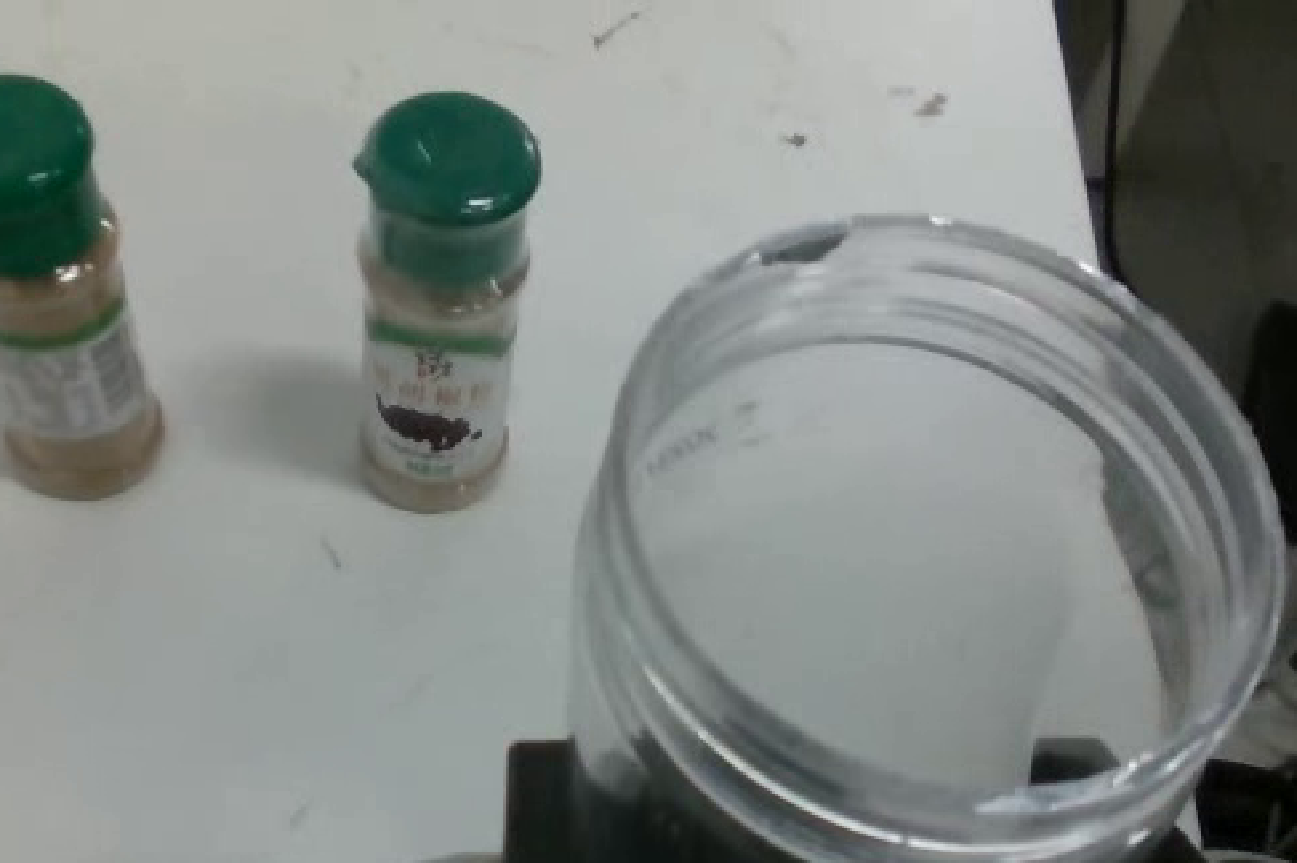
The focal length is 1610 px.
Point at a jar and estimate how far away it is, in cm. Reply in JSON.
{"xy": [448, 161], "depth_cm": 32.7}
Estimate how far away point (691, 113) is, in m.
0.49
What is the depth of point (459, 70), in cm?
49.1
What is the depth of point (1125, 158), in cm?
127.9
